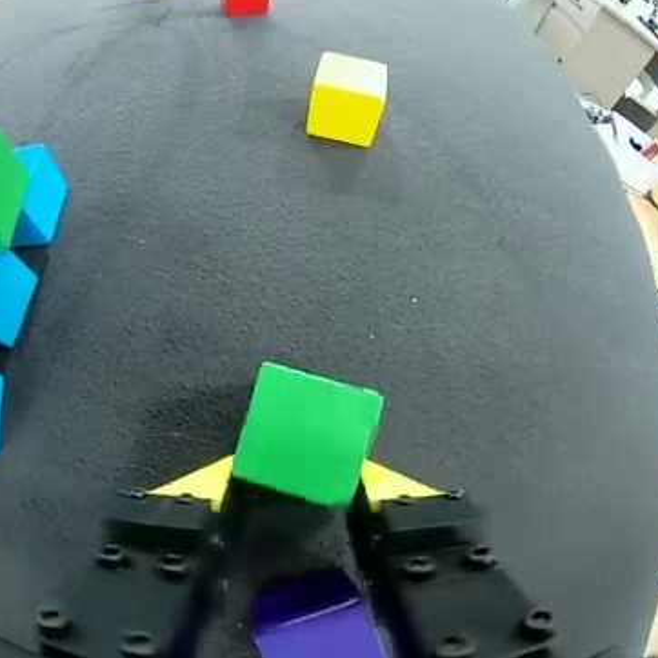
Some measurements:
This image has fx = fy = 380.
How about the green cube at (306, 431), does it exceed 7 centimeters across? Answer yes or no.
no
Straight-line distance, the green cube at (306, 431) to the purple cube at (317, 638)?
roughly 5.7 centimeters
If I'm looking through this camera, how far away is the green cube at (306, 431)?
roughly 8.9 centimeters
